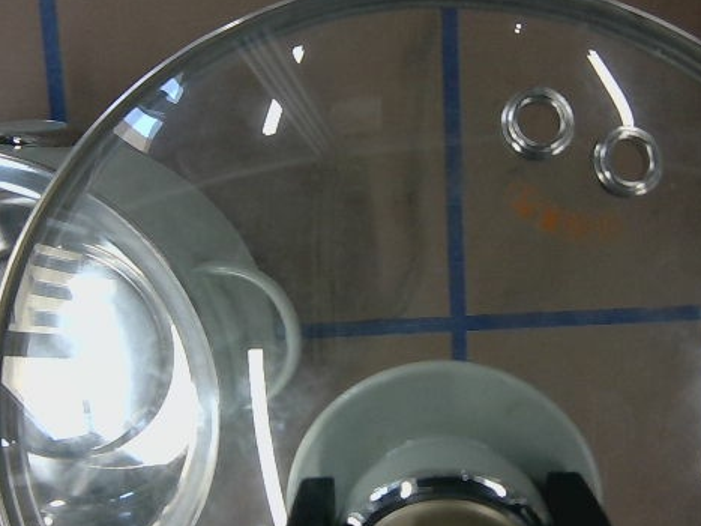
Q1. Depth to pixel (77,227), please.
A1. 7.7 inches

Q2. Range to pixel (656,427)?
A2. 15.6 inches

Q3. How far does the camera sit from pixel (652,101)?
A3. 7.2 inches

